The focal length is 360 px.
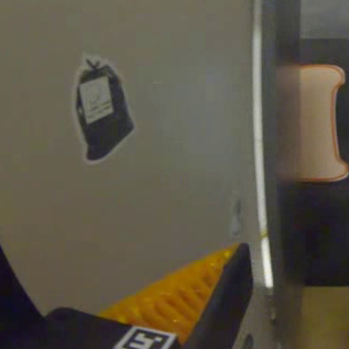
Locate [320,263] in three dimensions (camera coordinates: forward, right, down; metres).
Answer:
(0.924, 0.378, 0.296)

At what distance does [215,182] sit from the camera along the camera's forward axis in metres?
0.299

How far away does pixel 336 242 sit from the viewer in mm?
875

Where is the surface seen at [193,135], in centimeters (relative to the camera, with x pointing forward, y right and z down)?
(26.2, 1.4, -3.3)

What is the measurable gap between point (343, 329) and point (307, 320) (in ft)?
0.276

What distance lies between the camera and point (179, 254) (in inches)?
9.74

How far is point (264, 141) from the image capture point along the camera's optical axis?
36.7cm

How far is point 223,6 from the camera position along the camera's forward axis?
27.5cm

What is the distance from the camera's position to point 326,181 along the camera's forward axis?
32.47 inches

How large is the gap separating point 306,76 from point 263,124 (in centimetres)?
47.4

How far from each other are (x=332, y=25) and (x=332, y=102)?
205mm

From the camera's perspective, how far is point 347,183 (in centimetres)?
79.7

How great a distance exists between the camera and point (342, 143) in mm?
767

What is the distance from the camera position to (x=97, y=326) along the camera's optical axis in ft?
0.322

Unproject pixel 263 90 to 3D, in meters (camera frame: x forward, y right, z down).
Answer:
(0.352, 0.090, -0.098)
